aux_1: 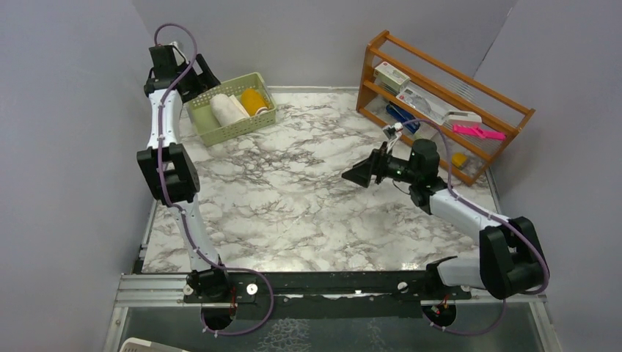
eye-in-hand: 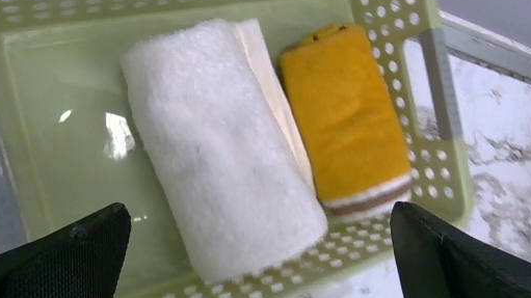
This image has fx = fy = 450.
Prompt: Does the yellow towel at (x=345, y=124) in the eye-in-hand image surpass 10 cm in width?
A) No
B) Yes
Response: A

